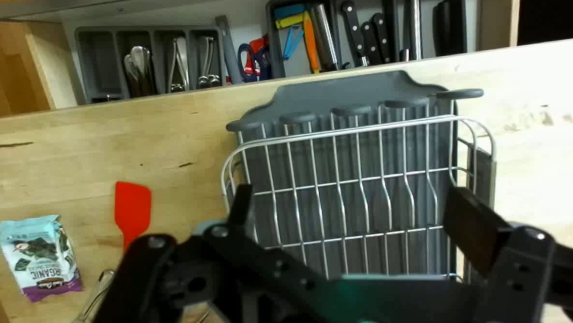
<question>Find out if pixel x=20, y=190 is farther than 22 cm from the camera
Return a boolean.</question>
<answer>True</answer>
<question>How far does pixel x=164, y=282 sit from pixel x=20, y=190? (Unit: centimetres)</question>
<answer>59.4</answer>
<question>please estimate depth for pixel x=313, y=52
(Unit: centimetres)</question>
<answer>64.8</answer>
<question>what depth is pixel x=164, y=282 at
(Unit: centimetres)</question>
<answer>9.3</answer>
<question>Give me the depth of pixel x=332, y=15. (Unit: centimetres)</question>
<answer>61.7</answer>
